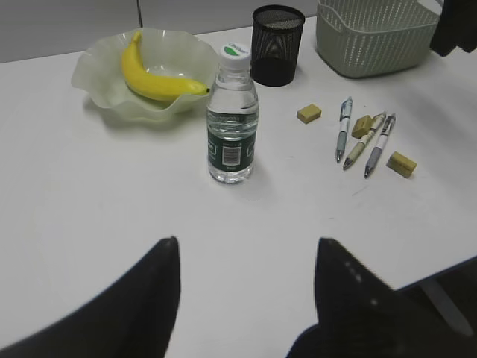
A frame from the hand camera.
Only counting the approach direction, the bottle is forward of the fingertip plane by 27.2 cm.
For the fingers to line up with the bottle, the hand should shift 1.0 cm to the left.
